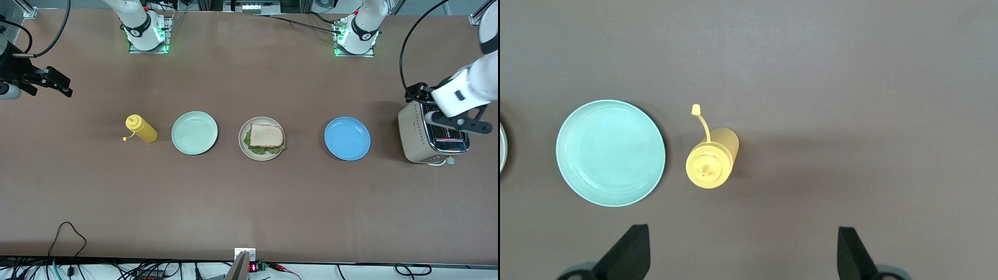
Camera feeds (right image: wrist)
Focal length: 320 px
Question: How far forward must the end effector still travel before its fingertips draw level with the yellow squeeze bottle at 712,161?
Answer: roughly 26.8 cm

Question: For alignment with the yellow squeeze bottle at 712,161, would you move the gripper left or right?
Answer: left

